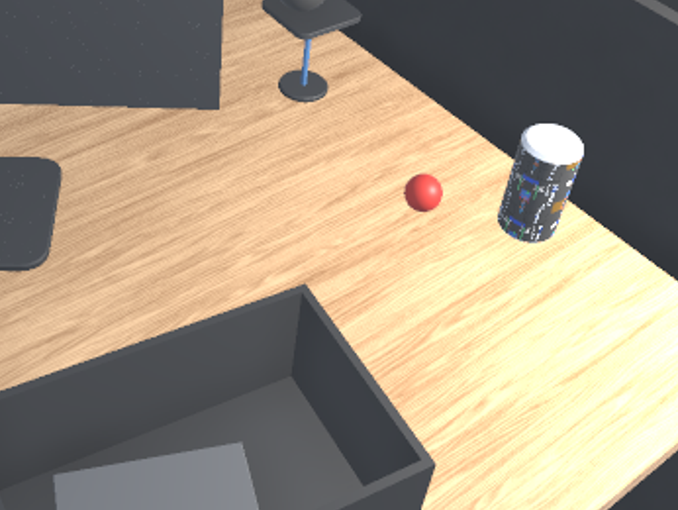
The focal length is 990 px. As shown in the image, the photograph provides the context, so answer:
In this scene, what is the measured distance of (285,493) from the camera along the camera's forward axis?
2.767ft

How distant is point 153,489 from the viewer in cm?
80.0

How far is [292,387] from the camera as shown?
36.28 inches

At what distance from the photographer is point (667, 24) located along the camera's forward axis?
0.991m

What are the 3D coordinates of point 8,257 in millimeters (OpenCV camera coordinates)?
(-333, 3, 983)

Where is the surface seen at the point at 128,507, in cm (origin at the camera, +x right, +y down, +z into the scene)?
(-16.8, 20.0, 78.6)

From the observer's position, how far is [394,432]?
2.527 ft

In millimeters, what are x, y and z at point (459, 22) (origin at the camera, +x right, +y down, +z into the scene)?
(148, -286, 1211)

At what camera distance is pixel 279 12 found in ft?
3.794

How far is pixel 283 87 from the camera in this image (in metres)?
1.240

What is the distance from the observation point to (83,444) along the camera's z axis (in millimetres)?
830

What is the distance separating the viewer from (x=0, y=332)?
930 mm
